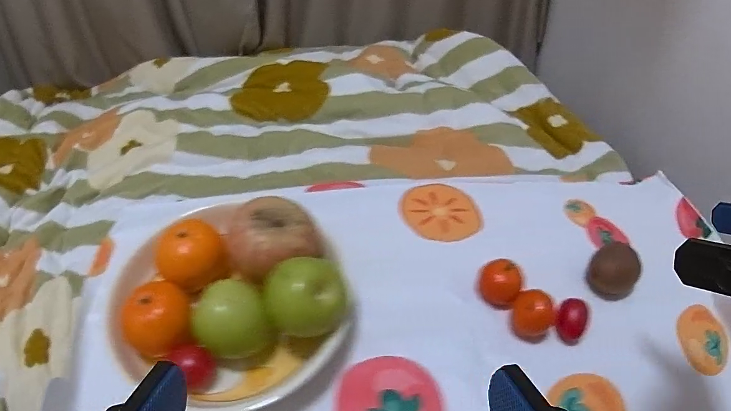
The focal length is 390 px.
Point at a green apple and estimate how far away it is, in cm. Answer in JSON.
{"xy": [305, 297], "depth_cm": 23.1}
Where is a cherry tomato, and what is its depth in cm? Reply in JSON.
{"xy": [194, 360], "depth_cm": 23.9}
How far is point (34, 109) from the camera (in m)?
0.889
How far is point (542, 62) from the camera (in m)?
1.186
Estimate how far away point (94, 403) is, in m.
0.242
